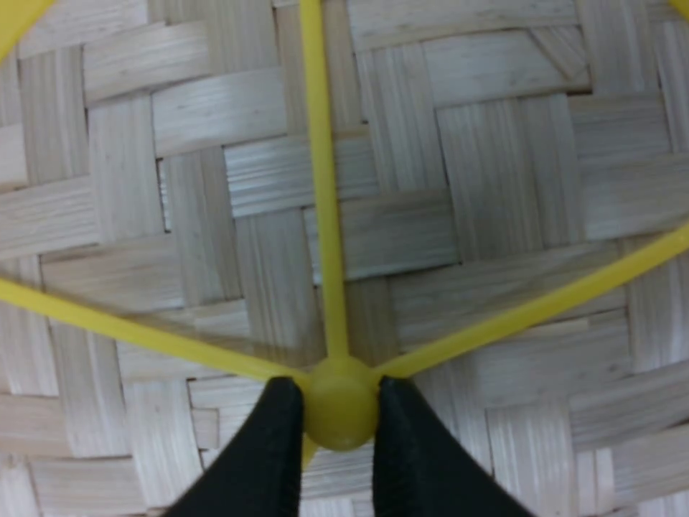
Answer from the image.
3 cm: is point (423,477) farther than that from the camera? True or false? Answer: True.
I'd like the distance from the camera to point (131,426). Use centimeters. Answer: Approx. 12.3 cm.
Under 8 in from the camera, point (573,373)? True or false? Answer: True.
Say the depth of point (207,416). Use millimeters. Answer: Approx. 122 mm.
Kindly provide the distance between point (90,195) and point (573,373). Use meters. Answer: Approx. 0.096 m.
